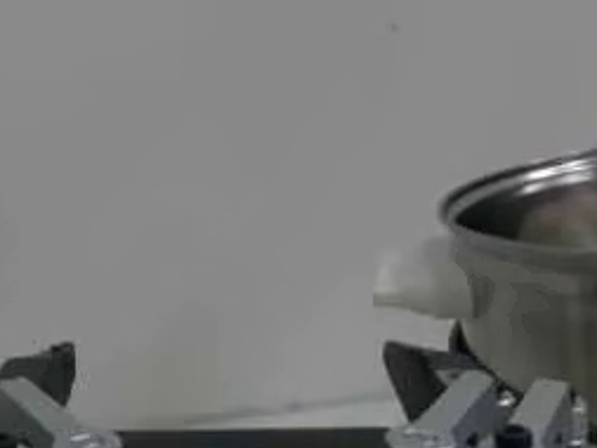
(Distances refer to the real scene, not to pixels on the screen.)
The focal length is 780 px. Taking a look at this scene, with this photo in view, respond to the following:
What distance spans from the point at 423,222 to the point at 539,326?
39.1 cm

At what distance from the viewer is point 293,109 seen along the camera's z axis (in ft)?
2.213

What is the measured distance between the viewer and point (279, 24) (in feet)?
2.163

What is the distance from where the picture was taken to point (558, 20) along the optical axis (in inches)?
26.51

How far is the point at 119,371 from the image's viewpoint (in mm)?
713

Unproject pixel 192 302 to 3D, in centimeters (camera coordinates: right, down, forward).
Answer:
(-9.8, 7.1, 70.4)

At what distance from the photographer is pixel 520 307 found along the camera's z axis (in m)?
0.320

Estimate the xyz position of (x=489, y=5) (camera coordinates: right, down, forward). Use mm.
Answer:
(158, -184, 667)

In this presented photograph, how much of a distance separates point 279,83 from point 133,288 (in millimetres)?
226

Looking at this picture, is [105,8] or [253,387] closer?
[105,8]

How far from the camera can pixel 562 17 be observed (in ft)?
2.209

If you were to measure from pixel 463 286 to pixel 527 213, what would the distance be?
0.129 m

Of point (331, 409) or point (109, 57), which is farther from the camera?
point (331, 409)

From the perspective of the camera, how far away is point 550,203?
1.560 ft

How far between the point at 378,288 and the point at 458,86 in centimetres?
35.2

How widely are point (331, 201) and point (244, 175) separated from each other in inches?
3.15

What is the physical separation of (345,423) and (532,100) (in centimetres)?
31.8

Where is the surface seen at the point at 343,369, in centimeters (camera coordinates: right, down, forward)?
(3.8, 13.1, 72.6)

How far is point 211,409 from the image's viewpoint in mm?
725

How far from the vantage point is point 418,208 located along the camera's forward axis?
699mm
